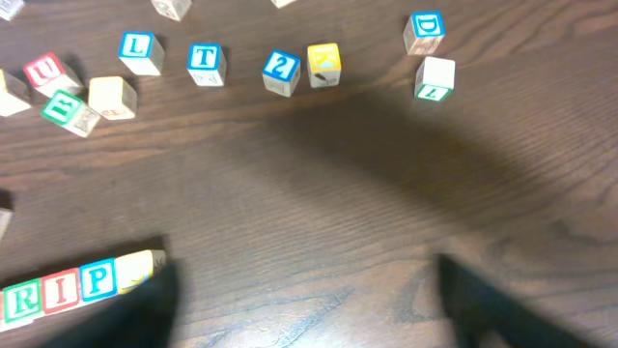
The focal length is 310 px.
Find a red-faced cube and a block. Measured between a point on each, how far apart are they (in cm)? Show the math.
Red-faced cube: pixel (52, 76), depth ≈ 30.1 cm
Block: pixel (423, 32), depth ≈ 31.7 cm
Offset in the image plane ≈ 36.9 cm
Depth offset = 31.7 - 30.1 = 1.6 cm
Straight-line distance = √(offset in the image plane² + depth offset²) = √(36.9² + 1.6²) = 36.9 cm
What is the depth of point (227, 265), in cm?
28.7
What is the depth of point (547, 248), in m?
0.294
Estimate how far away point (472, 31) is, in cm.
35.5
